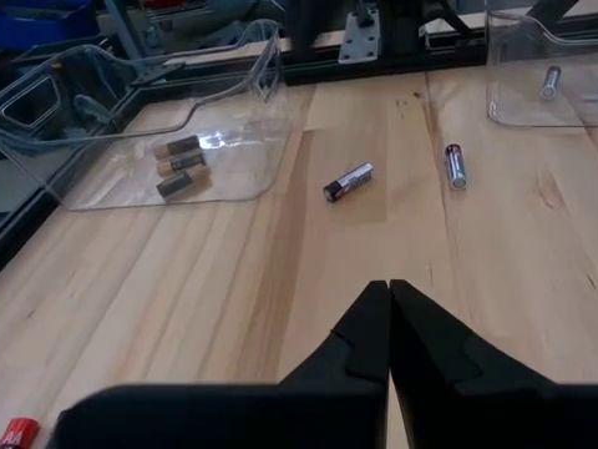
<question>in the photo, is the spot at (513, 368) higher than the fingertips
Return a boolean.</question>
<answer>false</answer>
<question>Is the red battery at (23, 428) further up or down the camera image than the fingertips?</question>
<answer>down</answer>
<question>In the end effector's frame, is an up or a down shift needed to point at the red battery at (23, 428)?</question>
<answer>down</answer>
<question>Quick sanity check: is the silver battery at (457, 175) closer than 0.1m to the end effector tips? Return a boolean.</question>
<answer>false</answer>
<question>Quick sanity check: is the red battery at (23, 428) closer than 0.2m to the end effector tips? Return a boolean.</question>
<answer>false</answer>
